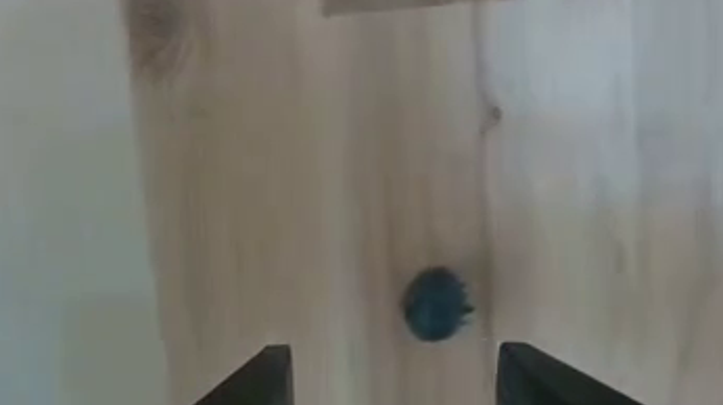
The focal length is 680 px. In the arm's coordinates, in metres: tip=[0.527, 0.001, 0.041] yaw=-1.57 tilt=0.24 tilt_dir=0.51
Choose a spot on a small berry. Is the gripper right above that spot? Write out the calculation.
Small berry: pixel (435, 303)
Spot straight below the gripper: (402, 305)
Gap right in the image ≈ 0.008 m
Gap up in the image ≈ 0.001 m
Image right, in the arm's axes = (cos(yaw), sin(yaw)) = (cos(-1.57), sin(-1.57)) = (0.001, -1.000)
Image up, in the arm's axes = (-sin(yaw), cos(yaw)) = (1.000, 0.001)
Move = gap right × image right + gap up × image up = 0.008 × (0.001, -1.000) + 0.001 × (1.000, 0.001) = (0.001, -0.008) m
Target = tip + move = (0.527, 0.001) + (0.001, -0.008) = (0.528, -0.007) m
Length of the move = √(0.001² + (-0.008)²) = 0.008 m
Lined up (within 0.02 m)? 0.008 < 0.02, so yes
